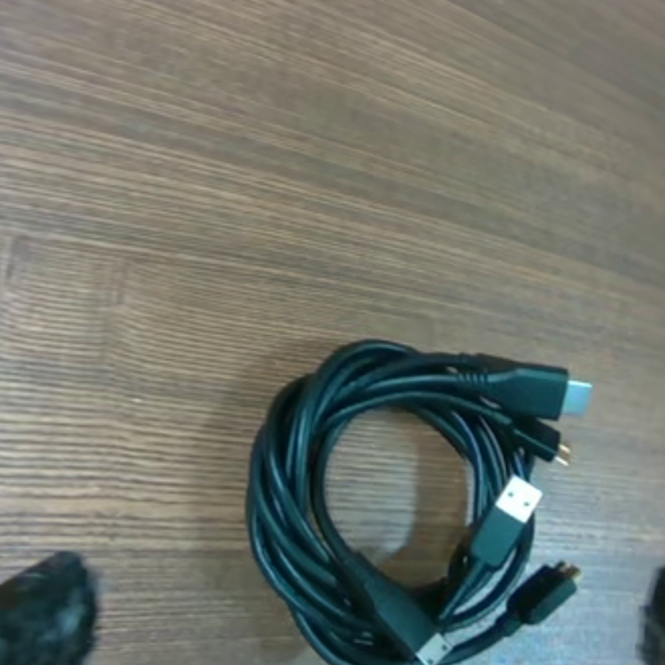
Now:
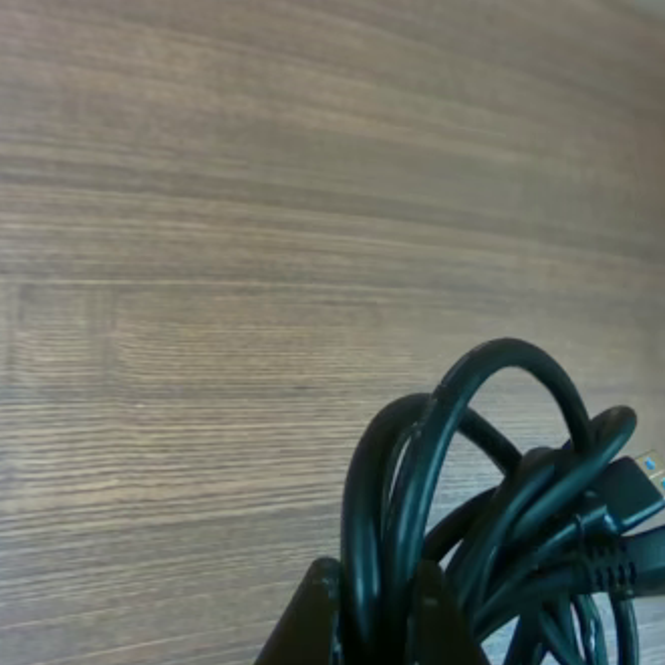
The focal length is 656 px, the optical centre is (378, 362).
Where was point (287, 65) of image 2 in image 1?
[361, 32]
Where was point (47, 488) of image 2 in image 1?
[9, 488]
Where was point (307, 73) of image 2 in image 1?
[382, 45]
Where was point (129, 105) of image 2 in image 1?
[177, 47]
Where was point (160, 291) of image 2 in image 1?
[181, 266]
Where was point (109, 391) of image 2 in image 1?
[104, 378]
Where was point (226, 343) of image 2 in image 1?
[251, 339]
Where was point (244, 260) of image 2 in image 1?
[285, 245]
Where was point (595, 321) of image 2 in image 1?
[663, 370]
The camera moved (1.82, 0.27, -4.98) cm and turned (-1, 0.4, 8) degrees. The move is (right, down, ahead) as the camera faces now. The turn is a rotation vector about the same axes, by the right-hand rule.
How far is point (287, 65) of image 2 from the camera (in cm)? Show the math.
In image 1: (361, 32)
Lens distortion: small
With the camera's turn undone = (361, 32) rotated by (1, -0.4, -8) degrees = (309, 23)
Parallax in y = 23 − 65 = -42 px
Pixels from centre = 23 − 362 = -339 px
Depth = (focal length × move down − pixels from centre × move ahead) ÷ parallax = (656 × 0.27 − (-339) × (-4.98)) ÷ (-42) = (177.12 − 1688.22) ÷ (-42) = -1511.1 ÷ (-42) = 36.0 cm
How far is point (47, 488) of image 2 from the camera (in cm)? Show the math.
In image 1: (9, 488)
Lens distortion: small
With the camera's turn undone = (9, 488) rotated by (1, -0.4, -8) degrees = (25, 527)
Parallax in y = 527 − 488 = 39 px
Pixels from centre = 527 − 362 = 165 px
Depth = (focal length × move down − pixels from centre × move ahead) ÷ parallax = (656 × 0.27 − 165 × (-4.98)) ÷ 39 = (177.12 − (-821.7)) ÷ 39 = 998.82 ÷ 39 = 25.6 cm
